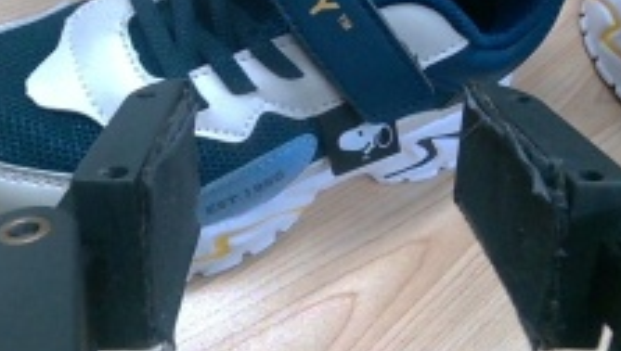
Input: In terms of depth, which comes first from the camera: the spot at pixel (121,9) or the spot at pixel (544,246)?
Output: Between the spot at pixel (121,9) and the spot at pixel (544,246), the one that comes first in depth is the spot at pixel (544,246).
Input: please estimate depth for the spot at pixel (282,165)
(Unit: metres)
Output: The photo places the spot at pixel (282,165) at a depth of 0.17 metres.
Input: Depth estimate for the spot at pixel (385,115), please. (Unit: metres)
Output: The spot at pixel (385,115) is at a depth of 0.17 metres.
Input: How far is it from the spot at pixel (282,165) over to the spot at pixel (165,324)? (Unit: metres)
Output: The estimated distance from the spot at pixel (165,324) to the spot at pixel (282,165) is 0.09 metres.
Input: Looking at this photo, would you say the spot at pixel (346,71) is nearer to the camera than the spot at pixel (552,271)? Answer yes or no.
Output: No
